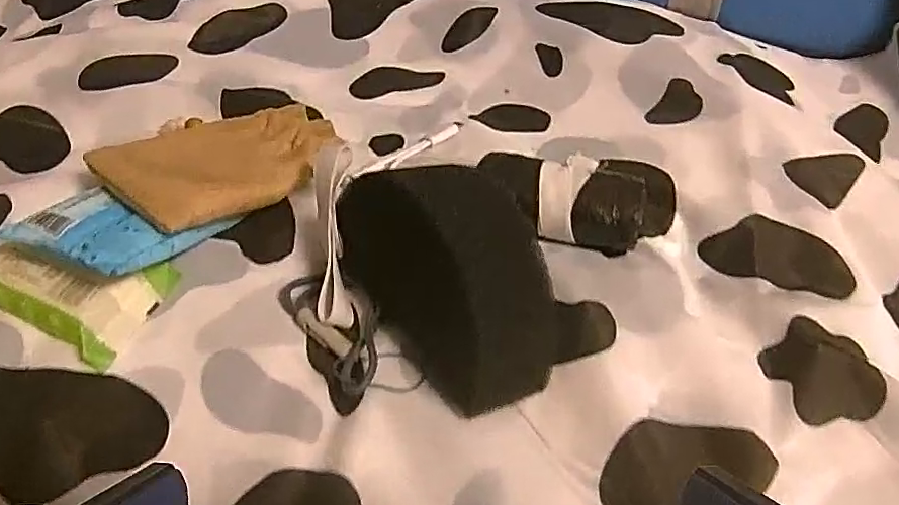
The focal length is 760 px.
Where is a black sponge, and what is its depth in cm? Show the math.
Pixel: (445, 255)
Edges: (383, 170), (539, 390)
Apparent size = sqrt((539 - 383)^2 + (390 - 170)^2) = 270 px
Real size: about 10.8 cm
Depth = focal length * real size / apparent size = 760 * 10.8 / 270 = 30.4 cm
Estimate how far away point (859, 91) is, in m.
0.499
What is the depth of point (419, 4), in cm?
54.1
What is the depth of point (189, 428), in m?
0.292
